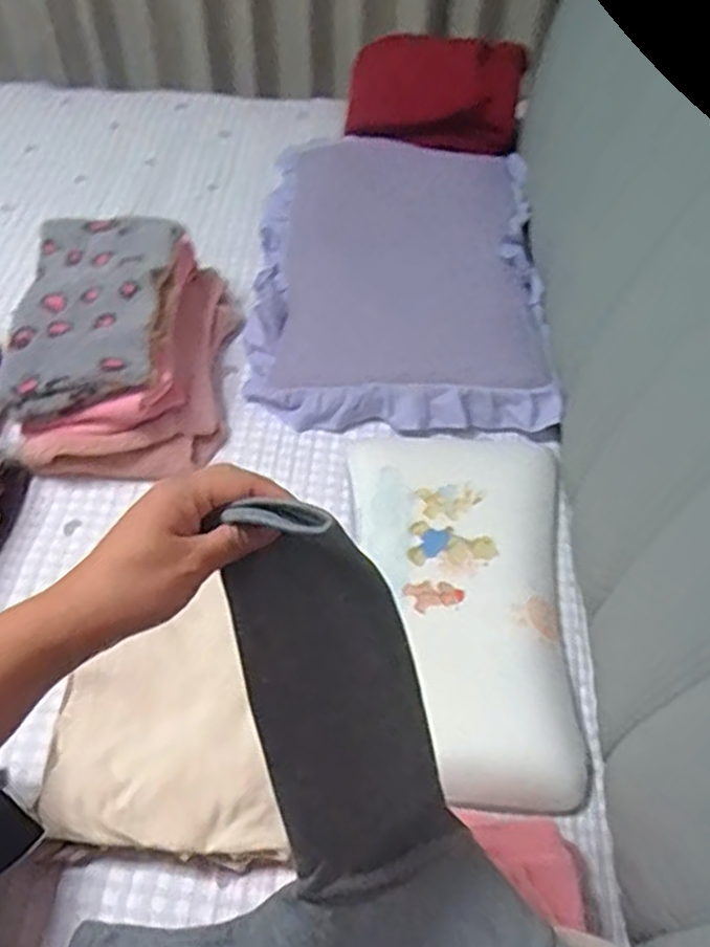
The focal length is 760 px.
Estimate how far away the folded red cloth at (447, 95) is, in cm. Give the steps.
Endpoints: (349, 81), (519, 101)
Real size ≈ 35.6 cm
Size in the image = sqrt((519 - 349)^2 + (101 - 81)^2) = 171 px
Depth = focal length * real size / size in the image = 760 * 35.6 / 171 = 158.2 cm
